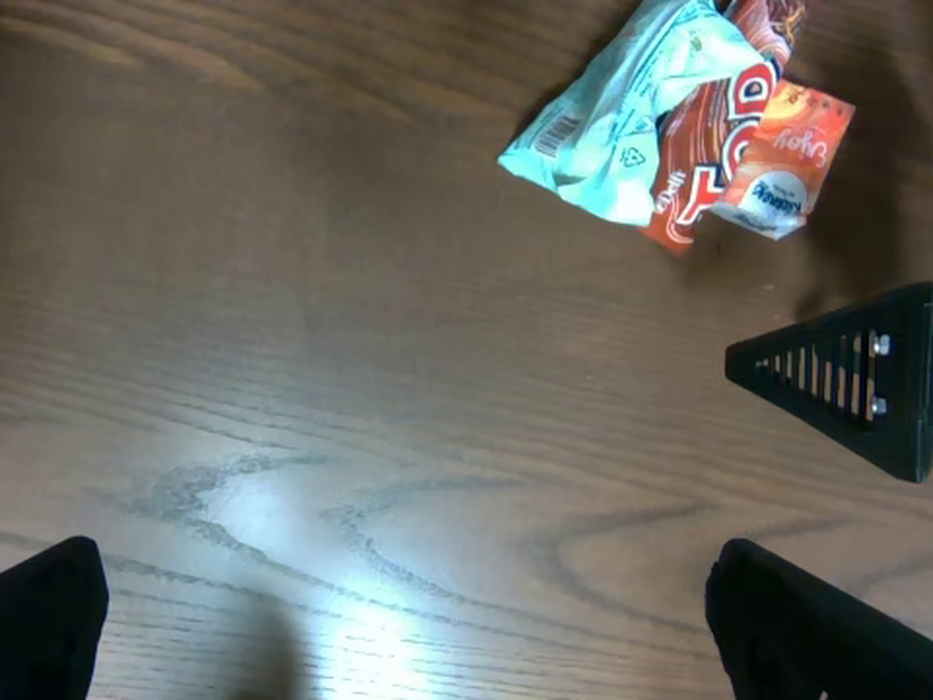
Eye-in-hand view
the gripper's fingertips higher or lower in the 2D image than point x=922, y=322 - lower
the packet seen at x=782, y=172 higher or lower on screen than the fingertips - higher
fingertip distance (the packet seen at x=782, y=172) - 312 millimeters
